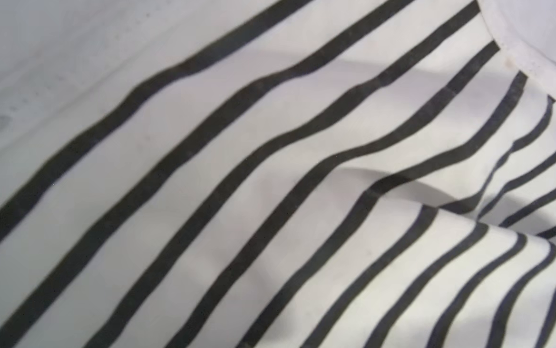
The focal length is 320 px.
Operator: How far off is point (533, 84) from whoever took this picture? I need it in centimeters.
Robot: The camera is 13.1 cm from point (533, 84).
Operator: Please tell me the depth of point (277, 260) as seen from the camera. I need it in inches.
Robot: 4.1 in, roughly.
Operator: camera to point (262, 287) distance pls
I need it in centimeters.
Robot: About 10.2 cm.
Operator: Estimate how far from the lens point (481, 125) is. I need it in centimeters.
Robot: 12.2 cm, roughly.
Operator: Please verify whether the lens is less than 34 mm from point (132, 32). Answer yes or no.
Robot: no
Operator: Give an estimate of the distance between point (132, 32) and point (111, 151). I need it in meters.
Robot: It's about 0.029 m.
